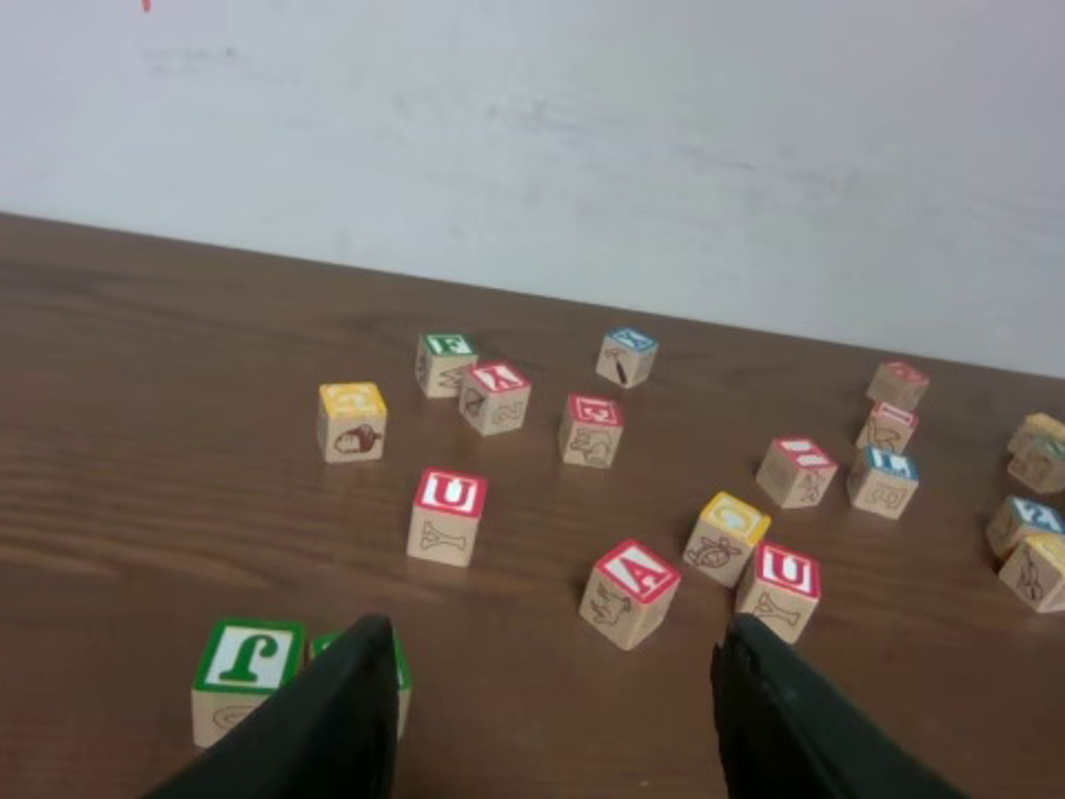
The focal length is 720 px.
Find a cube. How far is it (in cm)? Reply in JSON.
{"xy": [779, 591], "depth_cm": 32.7}
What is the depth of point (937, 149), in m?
0.597
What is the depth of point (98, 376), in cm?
40.1
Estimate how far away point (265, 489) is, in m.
0.353
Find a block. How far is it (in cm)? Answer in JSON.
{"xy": [251, 658], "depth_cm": 24.0}
